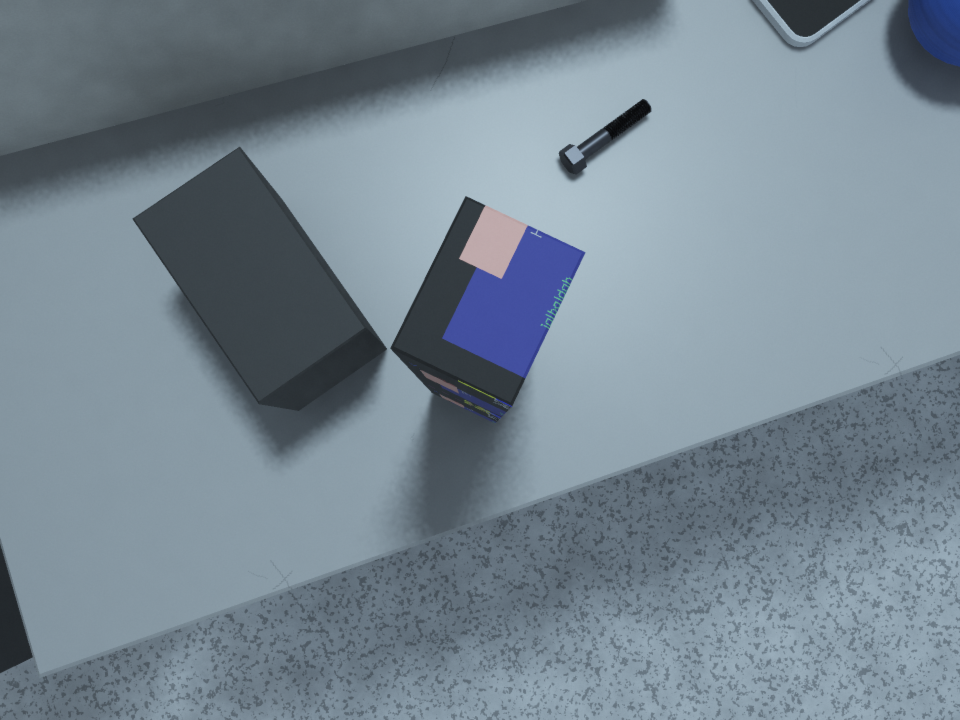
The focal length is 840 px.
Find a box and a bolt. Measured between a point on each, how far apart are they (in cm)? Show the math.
Box: at (259, 284), depth ≈ 33.6 cm
Bolt: at (602, 138), depth ≈ 41.1 cm
Difference in the image plane ≈ 16.7 cm
Depth difference = 41.1 - 33.6 = 7.5 cm
Total distance = sqrt(difference in the image plane^2 + depth difference^2) = sqrt(16.7^2 + 7.5^2) = 18.3 cm
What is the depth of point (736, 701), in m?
1.24
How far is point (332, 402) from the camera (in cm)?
40.8
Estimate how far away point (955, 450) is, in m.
1.27
